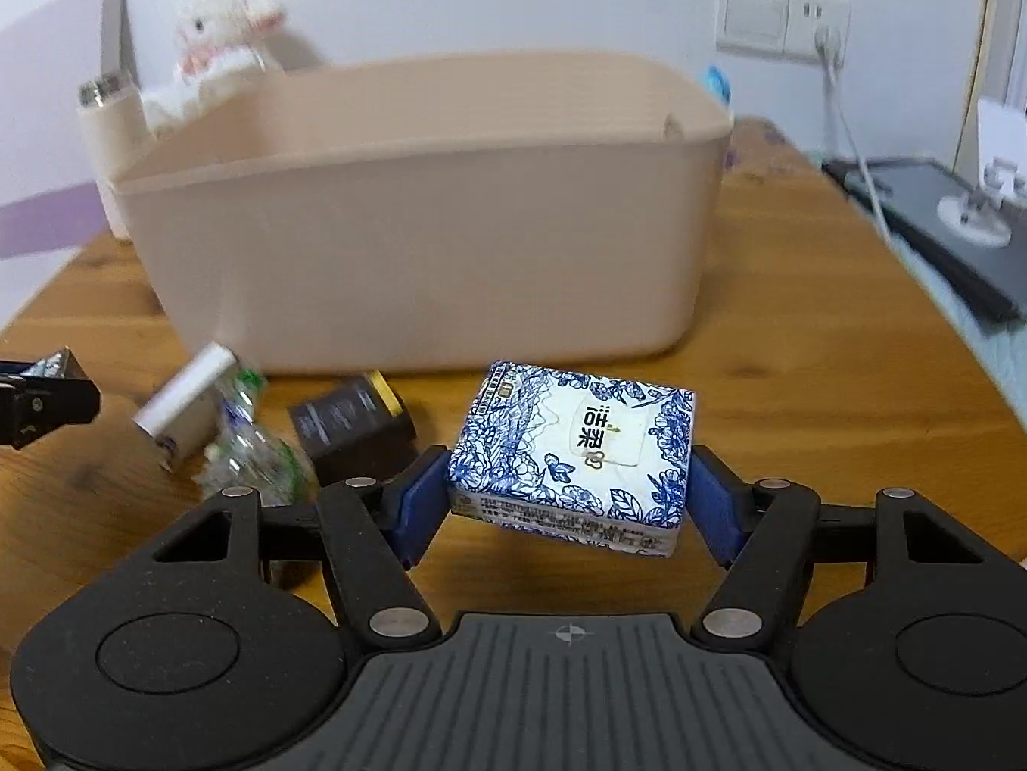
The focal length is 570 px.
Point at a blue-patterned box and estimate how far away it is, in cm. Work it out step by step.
Pixel: (558, 453)
Edges: (457, 439), (686, 475)
Apparent span = sqrt((686 - 457)^2 + (475 - 439)^2) = 232 px
Real span ≈ 5.6 cm
Depth = focal length * real span / apparent span = 570 * 5.6 / 232 = 13.8 cm
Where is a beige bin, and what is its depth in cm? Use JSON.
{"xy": [449, 210], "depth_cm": 20.8}
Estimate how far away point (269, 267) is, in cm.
21.7
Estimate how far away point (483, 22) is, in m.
0.595
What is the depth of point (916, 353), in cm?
29.2
